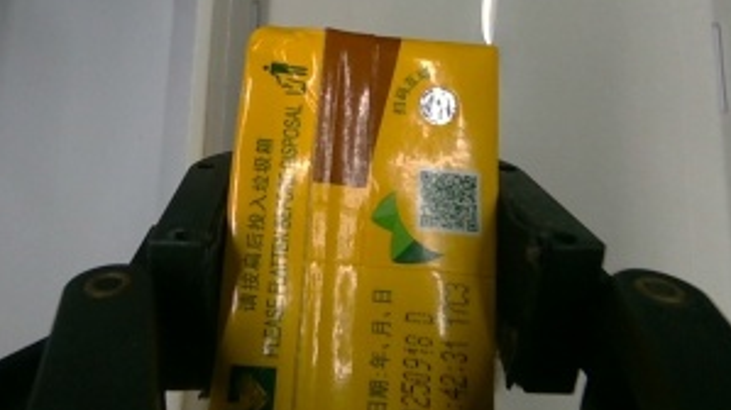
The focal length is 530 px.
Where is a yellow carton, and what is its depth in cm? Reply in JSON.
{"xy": [353, 362], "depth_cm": 7.4}
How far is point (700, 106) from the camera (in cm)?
20.1
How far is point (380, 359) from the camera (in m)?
0.074
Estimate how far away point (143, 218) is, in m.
0.189
